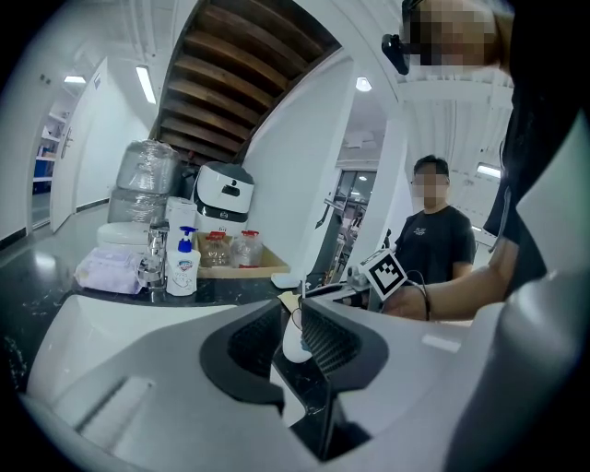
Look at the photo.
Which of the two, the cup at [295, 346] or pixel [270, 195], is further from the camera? pixel [270, 195]
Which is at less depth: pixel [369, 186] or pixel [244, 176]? pixel [244, 176]
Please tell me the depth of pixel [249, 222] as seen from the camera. 1.54 m
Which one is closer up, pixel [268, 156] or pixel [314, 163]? pixel [314, 163]
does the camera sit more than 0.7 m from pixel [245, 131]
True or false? true
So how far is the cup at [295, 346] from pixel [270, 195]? 1.23 m
